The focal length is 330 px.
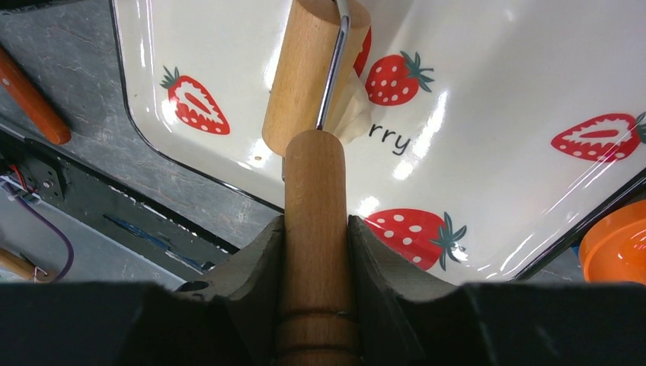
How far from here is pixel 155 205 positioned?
392mm

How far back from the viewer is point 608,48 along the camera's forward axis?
0.533ft

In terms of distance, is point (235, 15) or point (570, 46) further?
point (235, 15)

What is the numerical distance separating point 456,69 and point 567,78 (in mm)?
57

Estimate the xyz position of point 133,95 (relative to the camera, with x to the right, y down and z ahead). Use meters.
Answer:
(-0.162, -0.076, 0.282)

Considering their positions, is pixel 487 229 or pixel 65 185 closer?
pixel 487 229

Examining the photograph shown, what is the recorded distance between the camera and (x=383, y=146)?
0.237m

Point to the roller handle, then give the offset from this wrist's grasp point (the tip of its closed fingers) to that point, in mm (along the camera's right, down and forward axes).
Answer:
[315,183], offset (-1, -18, -11)

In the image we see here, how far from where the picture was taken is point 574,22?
16.1 cm

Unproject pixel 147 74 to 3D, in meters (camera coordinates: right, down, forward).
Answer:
(-0.142, -0.090, 0.267)

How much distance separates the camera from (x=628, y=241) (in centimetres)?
18.6

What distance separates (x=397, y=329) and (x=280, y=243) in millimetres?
70

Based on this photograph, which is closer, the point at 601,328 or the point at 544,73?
the point at 601,328

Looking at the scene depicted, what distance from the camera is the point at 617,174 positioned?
19.3 cm

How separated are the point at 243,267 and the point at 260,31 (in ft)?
0.586

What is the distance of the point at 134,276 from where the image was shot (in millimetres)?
522

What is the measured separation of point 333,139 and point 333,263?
0.064 meters

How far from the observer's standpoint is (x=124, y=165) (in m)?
0.361
